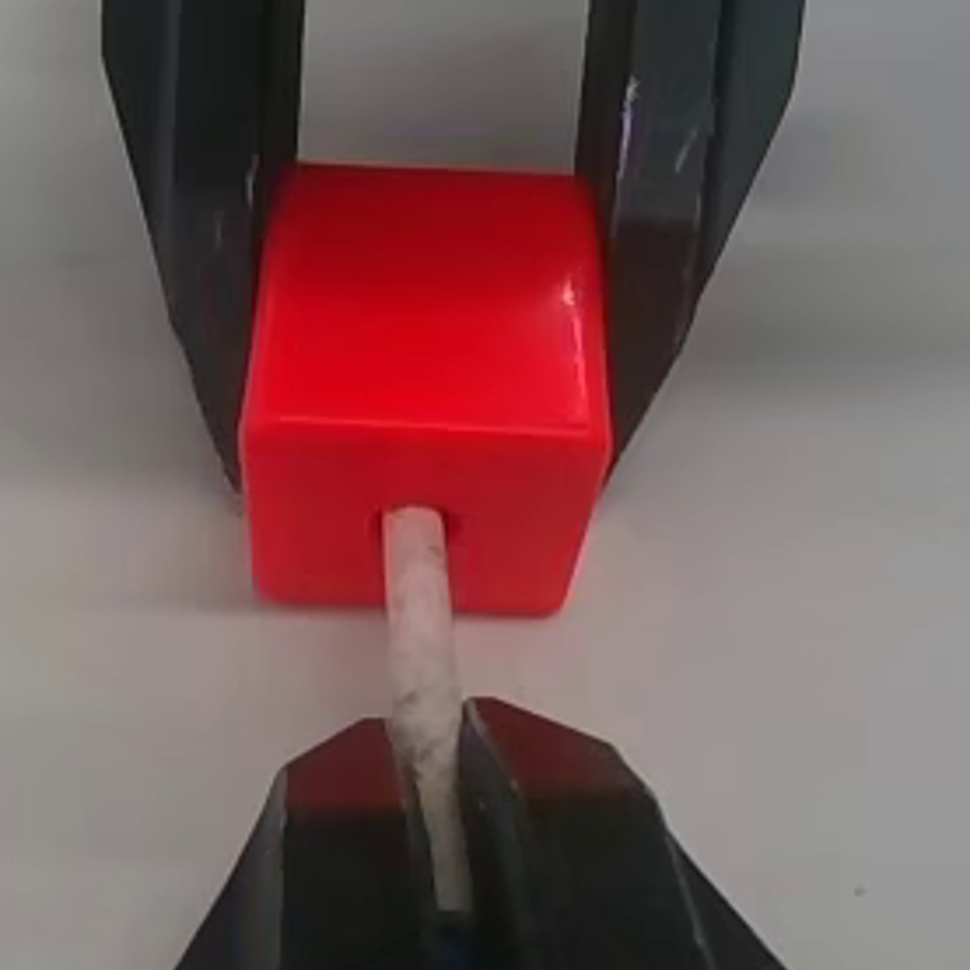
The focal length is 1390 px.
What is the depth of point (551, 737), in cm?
9.0
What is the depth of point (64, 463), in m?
0.137
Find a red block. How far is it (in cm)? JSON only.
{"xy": [428, 316], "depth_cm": 11.0}
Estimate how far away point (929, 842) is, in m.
0.113
